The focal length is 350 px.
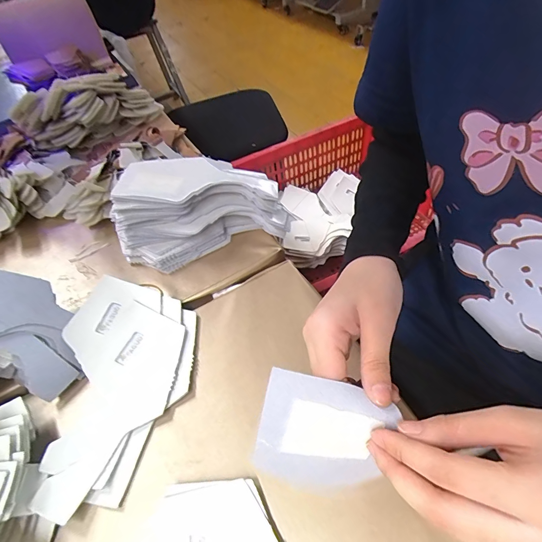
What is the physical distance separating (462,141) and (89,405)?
376 millimetres

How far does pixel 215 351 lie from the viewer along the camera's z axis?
0.350 m

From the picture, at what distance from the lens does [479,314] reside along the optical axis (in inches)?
11.56

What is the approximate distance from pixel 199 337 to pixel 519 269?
28.2cm

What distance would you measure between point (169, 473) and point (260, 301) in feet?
0.583

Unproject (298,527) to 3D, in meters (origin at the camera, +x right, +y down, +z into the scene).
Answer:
(0.020, 0.188, 0.257)

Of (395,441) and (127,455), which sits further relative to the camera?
(127,455)

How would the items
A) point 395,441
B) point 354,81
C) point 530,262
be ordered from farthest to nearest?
point 354,81, point 530,262, point 395,441

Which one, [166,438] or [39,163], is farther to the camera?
[39,163]

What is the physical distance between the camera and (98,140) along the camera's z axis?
60.7cm

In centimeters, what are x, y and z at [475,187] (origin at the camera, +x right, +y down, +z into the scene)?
(14.4, -5.9, 24.7)

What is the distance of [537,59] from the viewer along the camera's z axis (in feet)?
0.623

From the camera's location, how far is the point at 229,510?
0.856 feet

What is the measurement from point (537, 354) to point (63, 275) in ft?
1.591

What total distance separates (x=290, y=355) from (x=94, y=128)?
0.508 metres

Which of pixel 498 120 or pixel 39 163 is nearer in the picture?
pixel 498 120

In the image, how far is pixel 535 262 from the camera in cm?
24.2

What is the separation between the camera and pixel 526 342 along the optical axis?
0.266 meters

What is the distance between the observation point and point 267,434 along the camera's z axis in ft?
0.721

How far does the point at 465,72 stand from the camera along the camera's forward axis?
22.2 cm

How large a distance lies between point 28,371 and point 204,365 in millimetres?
160

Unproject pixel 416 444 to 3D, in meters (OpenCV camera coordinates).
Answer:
(0.078, 0.093, 0.188)

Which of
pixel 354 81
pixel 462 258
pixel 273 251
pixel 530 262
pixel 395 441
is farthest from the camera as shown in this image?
pixel 354 81
